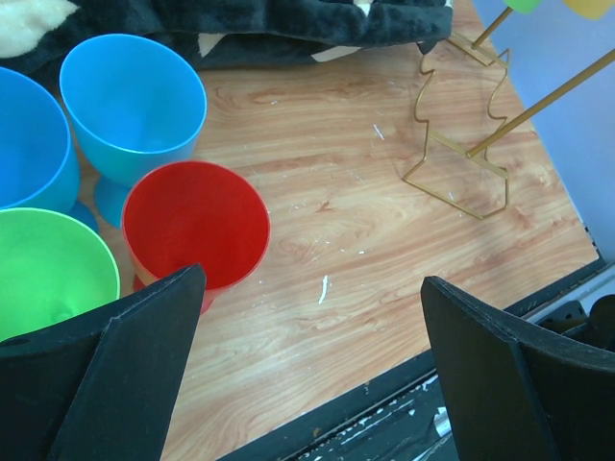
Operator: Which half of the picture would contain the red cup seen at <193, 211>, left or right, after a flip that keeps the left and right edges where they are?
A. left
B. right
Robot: A
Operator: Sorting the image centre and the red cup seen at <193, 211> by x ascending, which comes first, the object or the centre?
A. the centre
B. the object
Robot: B
